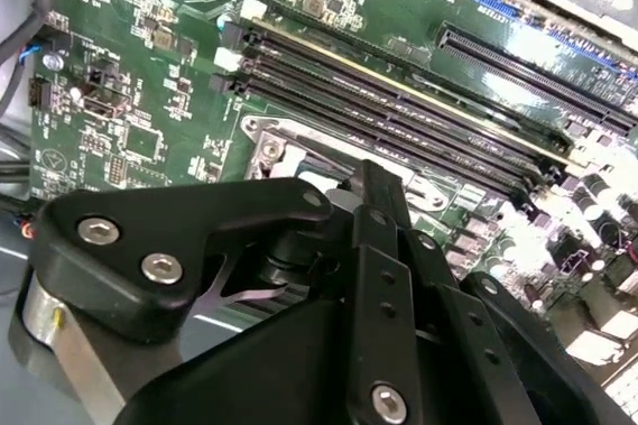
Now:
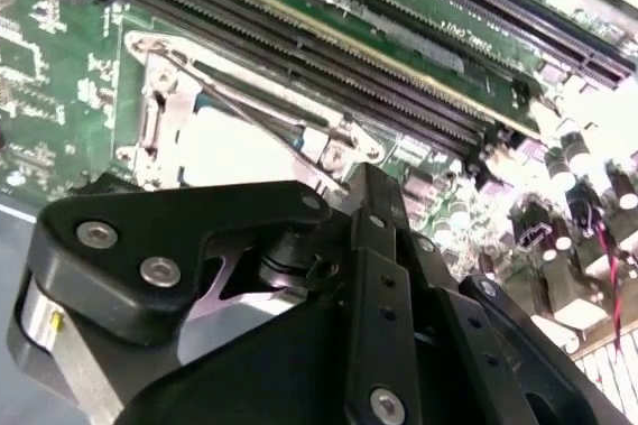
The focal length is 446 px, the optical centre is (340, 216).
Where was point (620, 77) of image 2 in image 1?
[629, 127]
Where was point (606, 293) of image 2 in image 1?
[637, 305]
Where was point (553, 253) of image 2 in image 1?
[590, 275]
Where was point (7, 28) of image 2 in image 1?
[141, 118]
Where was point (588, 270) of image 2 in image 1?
[621, 287]
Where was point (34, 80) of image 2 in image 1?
[151, 159]
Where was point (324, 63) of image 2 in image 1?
[405, 130]
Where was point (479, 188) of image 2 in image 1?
[532, 221]
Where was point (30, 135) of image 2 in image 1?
hidden
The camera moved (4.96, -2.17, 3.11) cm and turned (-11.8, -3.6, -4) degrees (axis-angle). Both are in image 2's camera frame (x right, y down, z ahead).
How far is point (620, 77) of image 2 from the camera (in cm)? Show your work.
Same point in image 1: (629, 127)
Lens distortion: small
With the camera's turn undone = (629, 127) rotated by (11.8, 3.6, 4) degrees = (700, 44)
Disparity in x = 700 - 620 = 80 px
Pixels from centre = 700 - 340 = 360 px
Depth = (focal length * move right - pixels from centre * move ahead) / disparity = (446 * 4.96 - 360 * 3.11) / 80 = (2212.16 - 1119.6) / 80 = 1092.56 / 80 = 13.7 cm
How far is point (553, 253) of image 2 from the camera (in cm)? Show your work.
Same point in image 1: (590, 275)
Lens distortion: small
With the camera's turn undone = (590, 275) rotated by (11.8, 3.6, 4) degrees = (624, 202)
Disparity in x = 624 - 553 = 71 px
Pixels from centre = 624 - 340 = 284 px
Depth = (focal length * move right - pixels from centre * move ahead) / disparity = (446 * 4.96 - 284 * 3.11) / 71 = (2212.16 - 883.24) / 71 = 1328.92 / 71 = 18.7 cm
